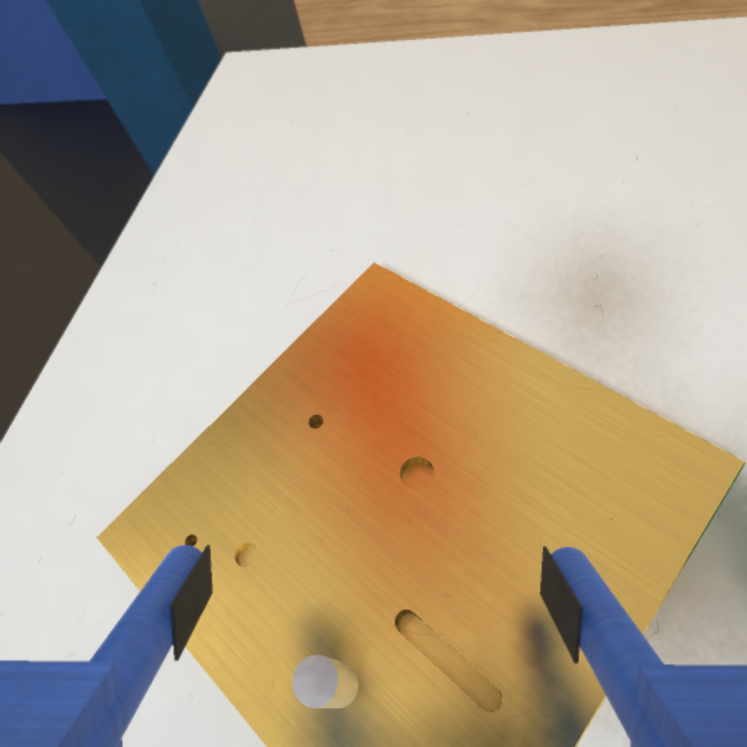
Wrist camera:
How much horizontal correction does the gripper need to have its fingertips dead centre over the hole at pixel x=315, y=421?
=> 7.8 cm.
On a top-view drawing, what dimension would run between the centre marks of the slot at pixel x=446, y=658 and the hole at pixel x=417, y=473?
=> 6.2 cm.
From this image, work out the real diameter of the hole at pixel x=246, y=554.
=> 0.9 cm.
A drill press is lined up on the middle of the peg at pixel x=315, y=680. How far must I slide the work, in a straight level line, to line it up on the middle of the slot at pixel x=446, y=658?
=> 3.5 cm.
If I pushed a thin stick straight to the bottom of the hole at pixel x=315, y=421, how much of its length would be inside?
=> 0.9 cm.
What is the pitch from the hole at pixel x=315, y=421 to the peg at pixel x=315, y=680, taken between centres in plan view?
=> 9.5 cm.
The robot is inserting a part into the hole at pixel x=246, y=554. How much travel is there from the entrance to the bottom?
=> 0.4 cm.
